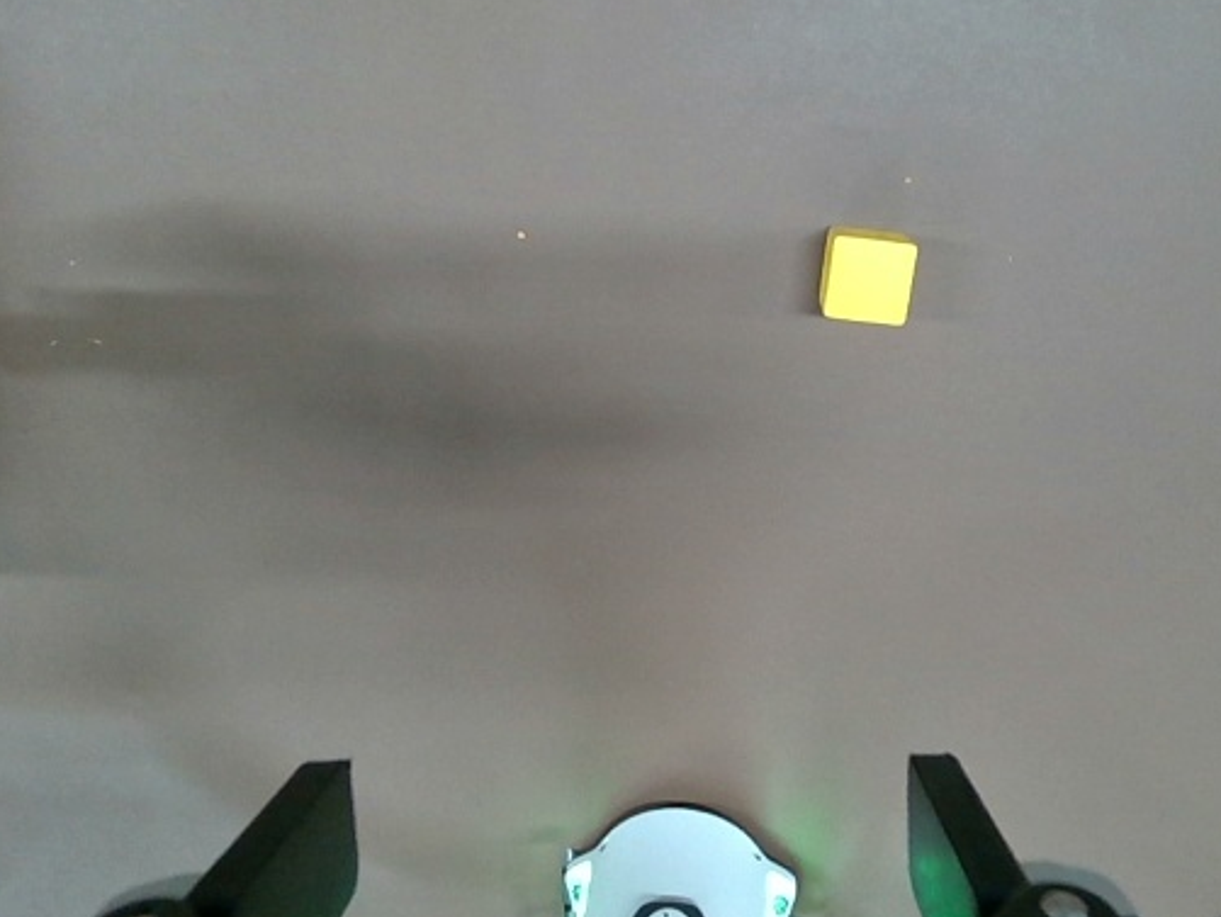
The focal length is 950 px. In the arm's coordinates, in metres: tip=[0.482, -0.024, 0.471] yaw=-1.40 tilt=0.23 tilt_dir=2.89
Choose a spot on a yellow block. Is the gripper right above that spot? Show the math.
Yellow block: at (867, 278)
Where the gripper would land: (738, 290)
Offset right in the image: about 0.079 m
Offset up in the image: about 0.016 m
Image right, in the arm's axes = (cos(yaw), sin(yaw)) = (cos(-1.40), sin(-1.40)) = (0.170, -0.985)
Image up, in the arm's axes = (-sin(yaw), cos(yaw)) = (0.985, 0.170)
Move = offset right * image right + offset up * image up = 0.079 * (0.170, -0.985) + 0.016 * (0.985, 0.170) = (0.029, -0.075) m
Target = tip + move = (0.482, -0.024) + (0.029, -0.075) = (0.511, -0.099) m
Length of the move = sqrt(0.029^2 + (-0.075)^2) = 0.080 m
Lined up (within 0.02 m)? 0.080 >= 0.02, so no
